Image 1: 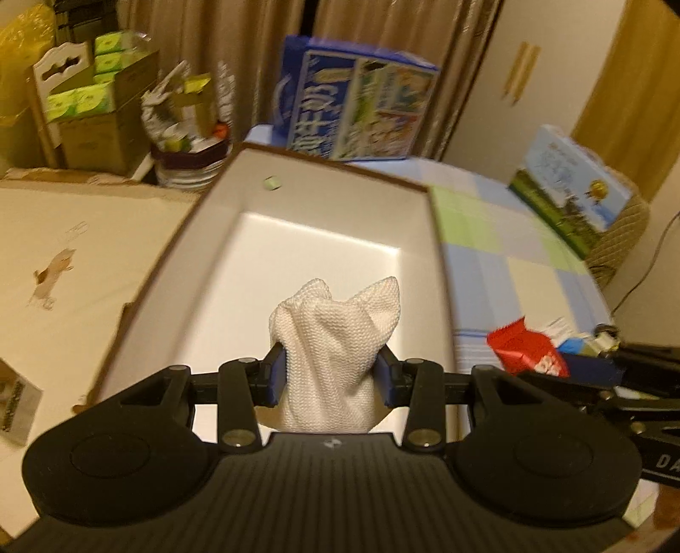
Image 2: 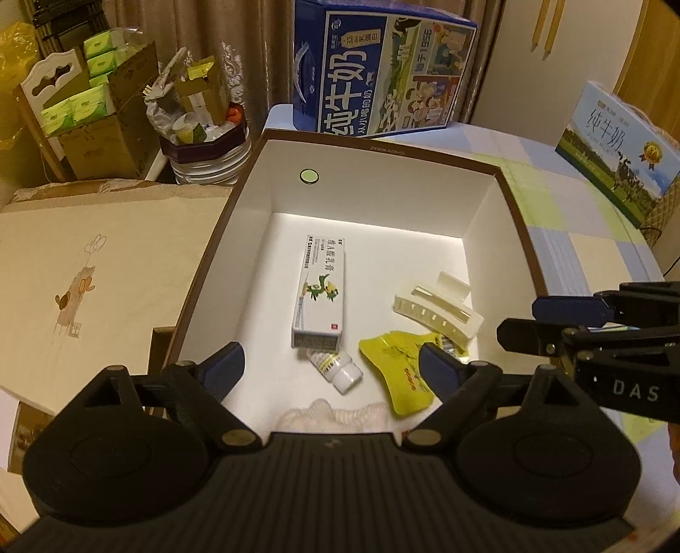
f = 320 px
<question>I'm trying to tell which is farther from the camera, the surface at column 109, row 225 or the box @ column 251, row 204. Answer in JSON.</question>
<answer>{"value": "surface at column 109, row 225"}</answer>
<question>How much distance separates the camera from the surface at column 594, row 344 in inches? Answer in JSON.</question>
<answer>{"value_in": 4.1}</answer>
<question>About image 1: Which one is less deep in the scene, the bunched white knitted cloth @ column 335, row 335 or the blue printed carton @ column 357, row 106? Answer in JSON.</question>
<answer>{"value": "bunched white knitted cloth"}</answer>
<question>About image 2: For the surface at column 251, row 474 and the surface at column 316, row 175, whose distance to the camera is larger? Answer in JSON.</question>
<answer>{"value": "surface at column 316, row 175"}</answer>
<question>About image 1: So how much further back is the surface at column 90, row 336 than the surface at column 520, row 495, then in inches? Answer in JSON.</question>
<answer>{"value_in": 18.7}</answer>
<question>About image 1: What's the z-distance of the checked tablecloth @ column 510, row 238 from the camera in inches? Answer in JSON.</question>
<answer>{"value_in": 21.7}</answer>
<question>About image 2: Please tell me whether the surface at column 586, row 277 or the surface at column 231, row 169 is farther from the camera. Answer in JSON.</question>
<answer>{"value": "surface at column 231, row 169"}</answer>
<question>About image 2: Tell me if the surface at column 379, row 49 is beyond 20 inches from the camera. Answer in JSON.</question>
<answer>{"value": false}</answer>
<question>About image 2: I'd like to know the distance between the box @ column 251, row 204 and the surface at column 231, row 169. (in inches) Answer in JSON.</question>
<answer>{"value_in": 30.1}</answer>
